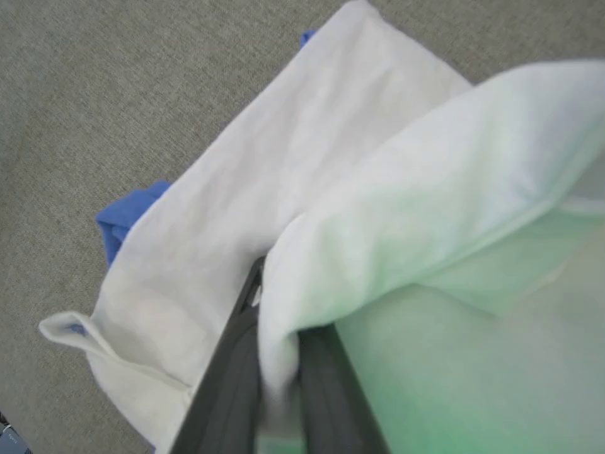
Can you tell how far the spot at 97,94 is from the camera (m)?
0.141m
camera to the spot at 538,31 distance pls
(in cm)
12.9cm
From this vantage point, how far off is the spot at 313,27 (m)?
0.137m
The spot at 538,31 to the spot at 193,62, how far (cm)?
14.7cm
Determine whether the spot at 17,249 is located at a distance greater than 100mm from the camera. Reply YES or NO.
YES
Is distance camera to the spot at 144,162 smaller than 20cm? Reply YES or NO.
YES
